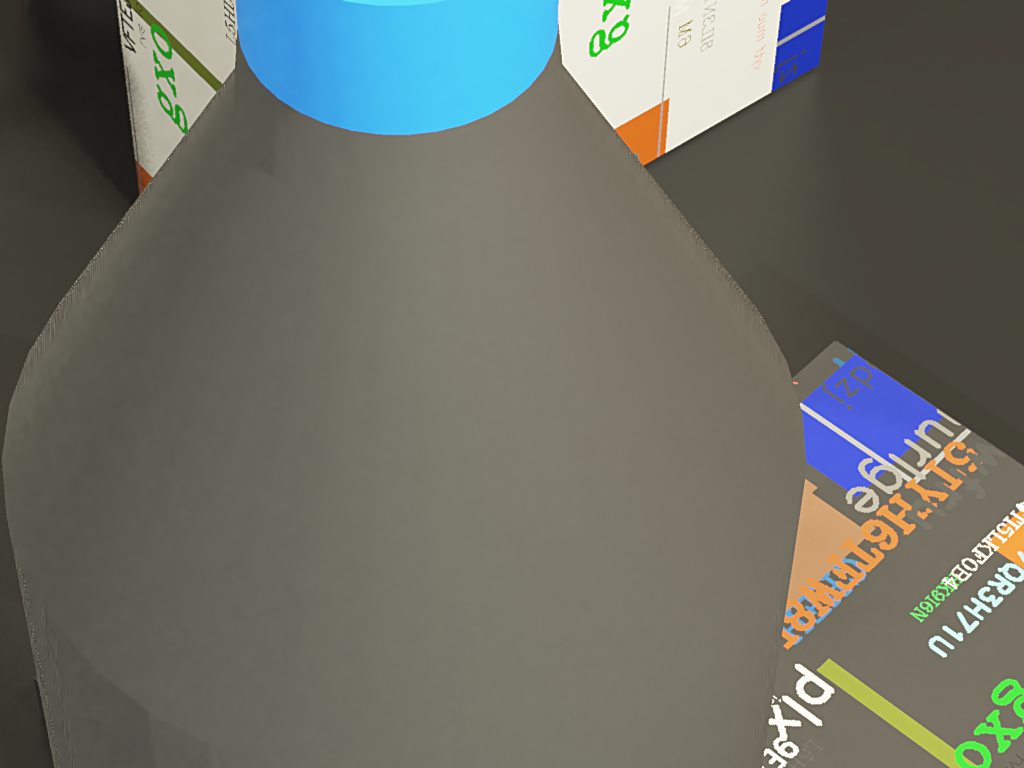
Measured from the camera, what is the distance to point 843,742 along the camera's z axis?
0.55m

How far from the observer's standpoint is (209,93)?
59.7 centimetres

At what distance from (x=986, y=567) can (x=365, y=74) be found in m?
0.33

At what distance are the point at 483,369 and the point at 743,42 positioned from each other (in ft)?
1.30

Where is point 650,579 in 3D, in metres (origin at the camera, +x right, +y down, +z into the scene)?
(0.014, 0.020, 0.302)

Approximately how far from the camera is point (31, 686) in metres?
0.58

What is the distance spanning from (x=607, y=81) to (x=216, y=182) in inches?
14.29

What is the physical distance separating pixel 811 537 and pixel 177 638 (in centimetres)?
28.8

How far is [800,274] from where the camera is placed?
656mm

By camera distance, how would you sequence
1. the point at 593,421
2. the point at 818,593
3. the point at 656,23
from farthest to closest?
the point at 656,23 → the point at 818,593 → the point at 593,421

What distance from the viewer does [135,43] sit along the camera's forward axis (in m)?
0.62

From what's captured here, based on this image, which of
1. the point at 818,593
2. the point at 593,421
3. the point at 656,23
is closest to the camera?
the point at 593,421

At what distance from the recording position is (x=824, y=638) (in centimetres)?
55.9

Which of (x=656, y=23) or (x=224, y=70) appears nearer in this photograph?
(x=224, y=70)

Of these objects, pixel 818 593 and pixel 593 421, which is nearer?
pixel 593 421

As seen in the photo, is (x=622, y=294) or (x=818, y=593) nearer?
(x=622, y=294)

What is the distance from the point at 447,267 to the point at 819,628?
0.29m

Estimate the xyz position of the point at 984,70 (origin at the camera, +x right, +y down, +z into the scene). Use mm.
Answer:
(110, -73, 698)

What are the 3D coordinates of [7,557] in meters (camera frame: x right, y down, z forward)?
(-0.102, 0.035, 0.604)

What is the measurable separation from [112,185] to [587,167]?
39.3cm

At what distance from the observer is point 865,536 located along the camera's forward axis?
575mm

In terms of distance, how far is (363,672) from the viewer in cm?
29.6

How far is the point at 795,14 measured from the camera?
67.6 centimetres
